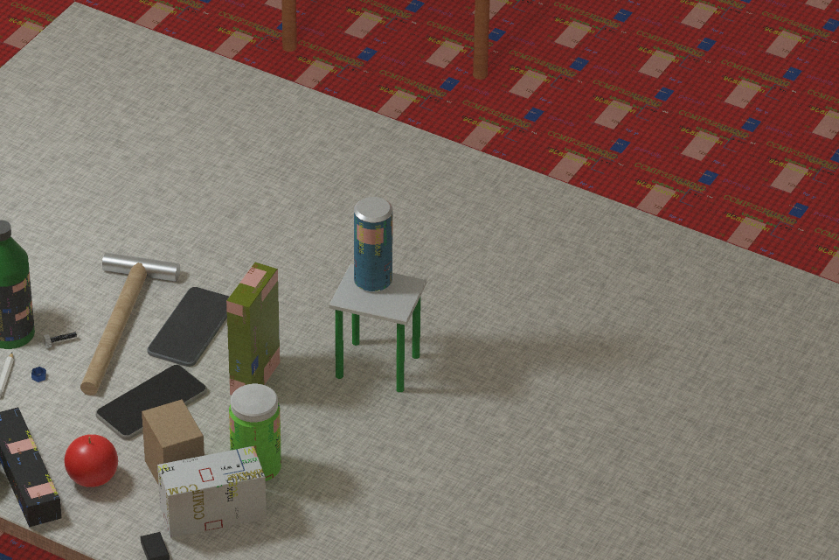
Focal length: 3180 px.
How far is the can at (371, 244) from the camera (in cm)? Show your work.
Real size ≈ 5.1 cm
Edges: (354, 244), (391, 244)
Size in pixels = 391 - 354 = 37 px
Depth = focal length * real size / size in pixels = 3180 * 5.1 / 37 = 438.3 cm
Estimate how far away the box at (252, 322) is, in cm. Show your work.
Real size ≈ 16.7 cm
Edges: (251, 266), (254, 383)
Size in pixels = sqrt((254 - 251)^2 + (383 - 266)^2) = 117 px
Depth = focal length * real size / size in pixels = 3180 * 16.7 / 117 = 453.9 cm
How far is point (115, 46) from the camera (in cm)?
504.1
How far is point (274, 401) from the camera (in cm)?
424.3
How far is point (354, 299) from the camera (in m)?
4.383
